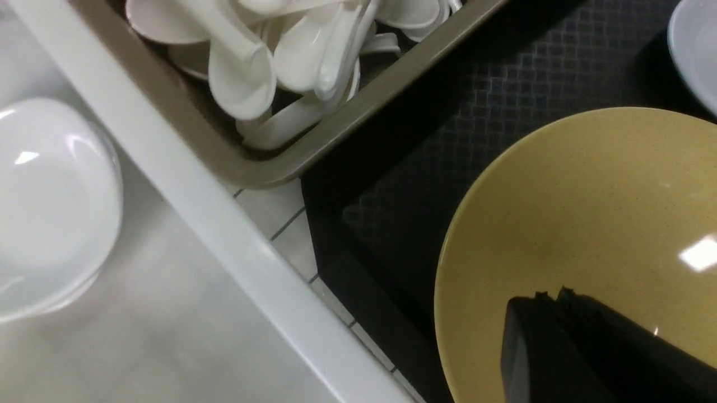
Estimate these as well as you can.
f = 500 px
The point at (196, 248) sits 345 millimetres from the camera.
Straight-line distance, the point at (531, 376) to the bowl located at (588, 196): 273 millimetres.
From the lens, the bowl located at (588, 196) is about 330 millimetres away.
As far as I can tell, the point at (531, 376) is 87 millimetres from the camera.
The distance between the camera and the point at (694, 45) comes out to 364 millimetres.
